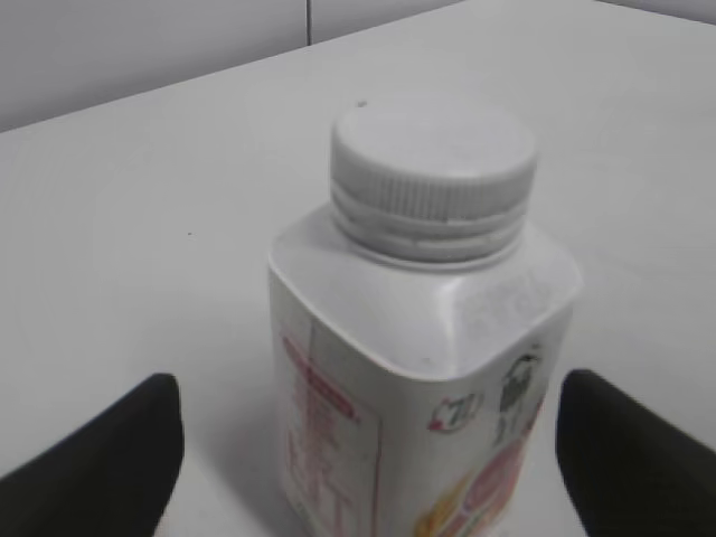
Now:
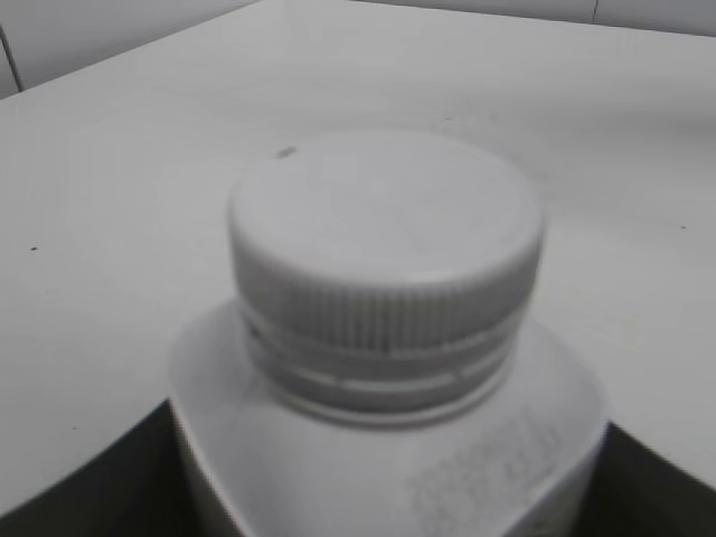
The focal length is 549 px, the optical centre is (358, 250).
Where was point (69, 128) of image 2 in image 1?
[355, 78]
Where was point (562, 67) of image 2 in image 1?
out of view
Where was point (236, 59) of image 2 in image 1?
[482, 41]
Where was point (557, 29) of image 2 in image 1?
out of view
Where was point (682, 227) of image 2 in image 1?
out of view
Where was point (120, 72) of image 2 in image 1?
[386, 39]
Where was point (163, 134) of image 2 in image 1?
[429, 93]
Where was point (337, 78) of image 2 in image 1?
[575, 68]
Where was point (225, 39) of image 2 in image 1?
[470, 23]
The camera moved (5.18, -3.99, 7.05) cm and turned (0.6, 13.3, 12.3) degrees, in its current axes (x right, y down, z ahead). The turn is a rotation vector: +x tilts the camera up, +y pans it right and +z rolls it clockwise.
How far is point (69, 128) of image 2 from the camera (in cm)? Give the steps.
Same point in image 1: (355, 78)
Lens distortion: small
Corrected for the turn = (355, 78) rotated by (-0.6, -13.3, -12.3) degrees = (188, 97)
Shift in x = 188 − 69 = 119 px
Pixels from centre = 188 − 358 = -170 px
Depth = (focal length × move right − pixels from centre × move ahead) / shift = (549 × 5.18 − (-170) × 7.05) / 119 = (2843.82 − (-1198.5)) / 119 = 4042.32 / 119 = 34.0 cm
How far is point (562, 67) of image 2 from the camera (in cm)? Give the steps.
Same point in image 1: out of view, so can't triangulate
Estimated depth ≈ 44.5 cm
